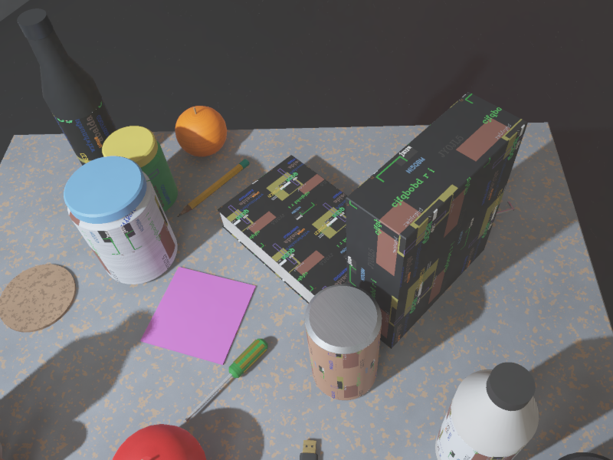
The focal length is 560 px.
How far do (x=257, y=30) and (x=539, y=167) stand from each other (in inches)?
80.31

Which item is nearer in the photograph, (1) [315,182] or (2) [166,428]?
(2) [166,428]

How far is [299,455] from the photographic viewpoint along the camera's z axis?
1.738 ft

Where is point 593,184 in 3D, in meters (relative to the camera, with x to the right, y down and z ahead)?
(0.964, -0.153, 1.883)

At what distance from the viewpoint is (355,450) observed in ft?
1.735

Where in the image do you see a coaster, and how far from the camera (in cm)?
(37, 298), 64.6 cm

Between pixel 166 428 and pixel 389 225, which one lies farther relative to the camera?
pixel 166 428

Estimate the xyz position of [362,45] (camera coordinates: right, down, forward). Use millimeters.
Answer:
(238, -789, 2401)

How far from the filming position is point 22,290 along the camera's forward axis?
653 millimetres

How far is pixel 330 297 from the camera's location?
1.600 feet

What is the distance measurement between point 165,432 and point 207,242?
9.99 inches

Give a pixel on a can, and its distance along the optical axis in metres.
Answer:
(343, 340), 0.463 metres

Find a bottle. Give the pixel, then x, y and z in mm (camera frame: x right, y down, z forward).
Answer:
[490, 415], at (130, 132, 397)

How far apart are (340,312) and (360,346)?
0.114 ft

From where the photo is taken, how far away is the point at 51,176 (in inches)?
30.04

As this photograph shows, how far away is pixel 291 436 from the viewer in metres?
0.540

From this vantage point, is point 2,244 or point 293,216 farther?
point 2,244

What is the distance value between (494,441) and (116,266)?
41.9 centimetres

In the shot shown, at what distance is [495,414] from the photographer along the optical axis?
0.394 m

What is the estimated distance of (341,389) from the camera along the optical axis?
0.529 m

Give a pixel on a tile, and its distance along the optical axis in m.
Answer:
[199, 315], 0.621 m
